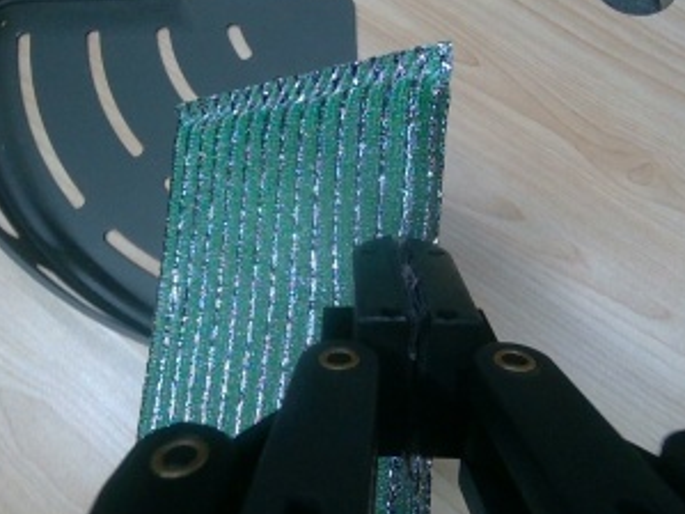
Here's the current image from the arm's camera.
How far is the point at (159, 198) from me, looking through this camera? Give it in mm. around 259 millimeters
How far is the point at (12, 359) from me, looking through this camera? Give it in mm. around 240 millimeters
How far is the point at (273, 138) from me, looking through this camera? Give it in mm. around 149 millimeters
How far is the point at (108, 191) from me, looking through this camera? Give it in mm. around 260 millimeters
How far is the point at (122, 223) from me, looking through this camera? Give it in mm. around 255 millimeters
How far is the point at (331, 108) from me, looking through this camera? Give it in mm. around 138 millimeters
